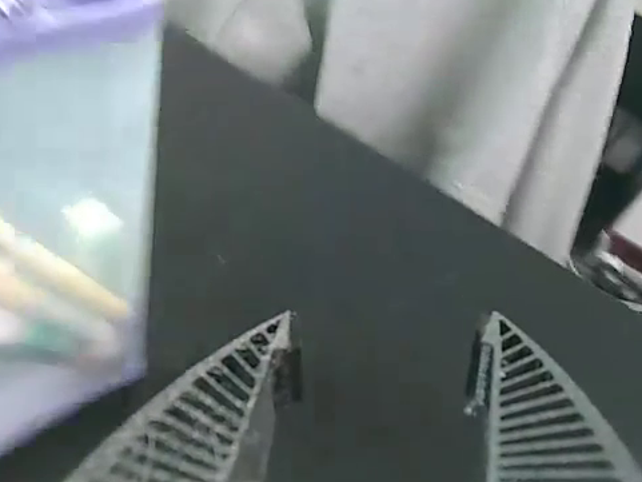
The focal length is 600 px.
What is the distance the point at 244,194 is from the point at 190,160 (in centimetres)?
5.4

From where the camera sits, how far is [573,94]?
24.89 inches

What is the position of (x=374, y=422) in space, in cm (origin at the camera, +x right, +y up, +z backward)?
(3.2, -10.8, -36.2)

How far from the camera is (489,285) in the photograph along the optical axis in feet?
1.521

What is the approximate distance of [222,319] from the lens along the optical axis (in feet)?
1.264

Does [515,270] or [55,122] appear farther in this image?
[515,270]

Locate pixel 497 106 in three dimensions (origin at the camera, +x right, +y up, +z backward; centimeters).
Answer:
(18.5, 14.2, -62.7)

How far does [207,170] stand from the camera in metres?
0.480

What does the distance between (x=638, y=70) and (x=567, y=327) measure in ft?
4.475

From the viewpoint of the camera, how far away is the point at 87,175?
0.238 metres

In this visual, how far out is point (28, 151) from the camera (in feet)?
0.709

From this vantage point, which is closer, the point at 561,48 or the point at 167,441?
the point at 167,441

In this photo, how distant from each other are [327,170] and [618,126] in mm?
1438

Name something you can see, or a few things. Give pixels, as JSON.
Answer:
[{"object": "stationery", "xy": [24, 265]}]

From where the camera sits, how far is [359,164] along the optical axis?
533mm

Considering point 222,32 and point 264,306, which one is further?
point 222,32

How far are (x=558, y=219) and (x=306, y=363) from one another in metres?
0.433

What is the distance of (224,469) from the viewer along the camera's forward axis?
3.64 inches
